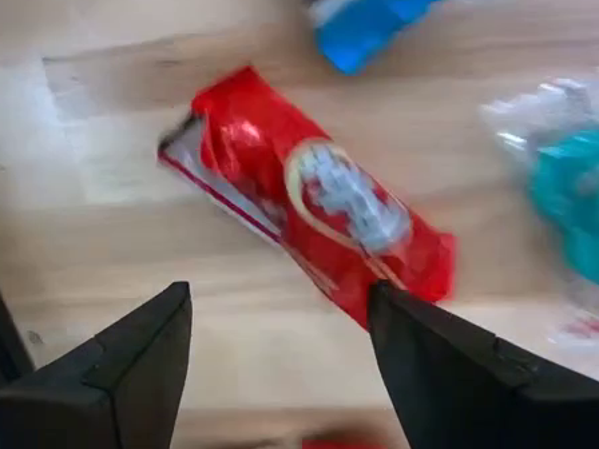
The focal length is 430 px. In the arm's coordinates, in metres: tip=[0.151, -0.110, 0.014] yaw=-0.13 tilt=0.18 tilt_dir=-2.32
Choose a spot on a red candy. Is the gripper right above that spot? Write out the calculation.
Red candy: pixel (312, 199)
Where the gripper would land: (283, 242)
Error right in the picture ≈ 0.007 m
Error up in the picture ≈ 0.024 m
Picture right, in the arm's axes = (cos(yaw), sin(yaw)) = (cos(-0.13), sin(-0.13)) = (0.992, -0.130)
Picture up, in the arm's axes = (-sin(yaw), cos(yaw)) = (0.130, 0.992)
Move = error right × picture right + error up × picture up = 0.007 × (0.992, -0.130) + 0.024 × (0.130, 0.992) = (0.010, 0.023) m
Target = tip + move = (0.151, -0.110) + (0.010, 0.023) = (0.161, -0.087) m
Length of the move = √(0.010² + 0.023²) = 0.025 m
Lined up (within 0.02 m)? 0.025 ≥ 0.02, so no
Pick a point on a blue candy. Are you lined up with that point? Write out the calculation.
Blue candy: pixel (385, 7)
Where the gripper would land: (283, 242)
Error right in the picture ≈ 0.020 m
Error up in the picture ≈ 0.065 m
Picture right, in the arm's axes = (cos(yaw), sin(yaw)) = (cos(-0.13), sin(-0.13)) = (0.992, -0.130)
Picture up, in the arm's axes = (-sin(yaw), cos(yaw)) = (0.130, 0.992)
Move = error right × picture right + error up × picture up = 0.020 × (0.992, -0.130) + 0.065 × (0.130, 0.992) = (0.028, 0.062) m
Target = tip + move = (0.151, -0.110) + (0.028, 0.062) = (0.179, -0.048) m
Length of the move = √(0.028² + 0.062²) = 0.068 m
Lined up (within 0.02 m)? 0.068 ≥ 0.02, so no
